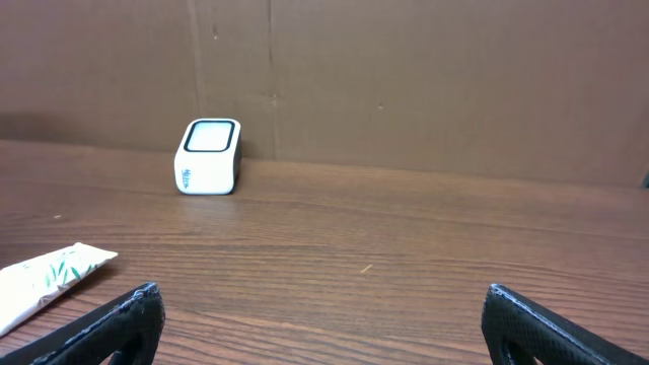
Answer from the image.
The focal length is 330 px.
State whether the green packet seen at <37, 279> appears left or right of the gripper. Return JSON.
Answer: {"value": "left"}
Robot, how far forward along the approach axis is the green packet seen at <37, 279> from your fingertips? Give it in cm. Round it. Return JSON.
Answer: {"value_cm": 16}
